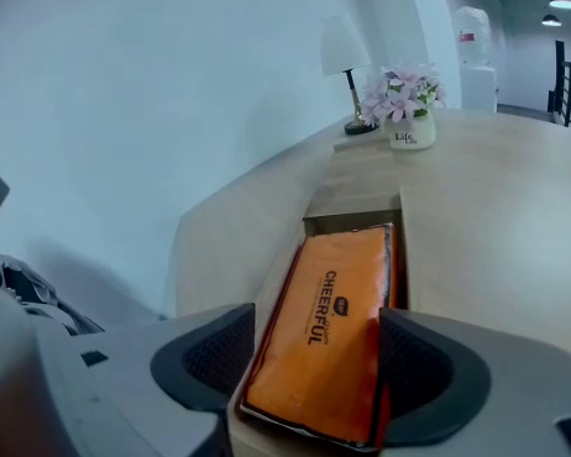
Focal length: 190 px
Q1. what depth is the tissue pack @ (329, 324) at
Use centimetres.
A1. about 10.9 cm

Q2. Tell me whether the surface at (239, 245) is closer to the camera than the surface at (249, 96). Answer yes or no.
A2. yes

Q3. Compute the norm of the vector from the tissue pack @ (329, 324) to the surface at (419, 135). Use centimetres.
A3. about 42.1 cm

